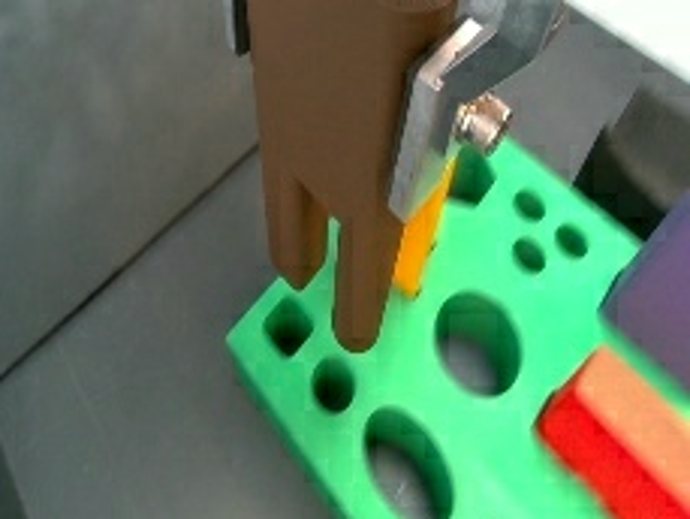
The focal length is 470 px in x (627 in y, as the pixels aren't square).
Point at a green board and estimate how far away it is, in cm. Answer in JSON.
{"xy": [519, 273], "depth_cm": 30.6}
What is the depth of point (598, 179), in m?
0.349
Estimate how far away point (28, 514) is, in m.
0.301
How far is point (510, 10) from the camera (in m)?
0.093
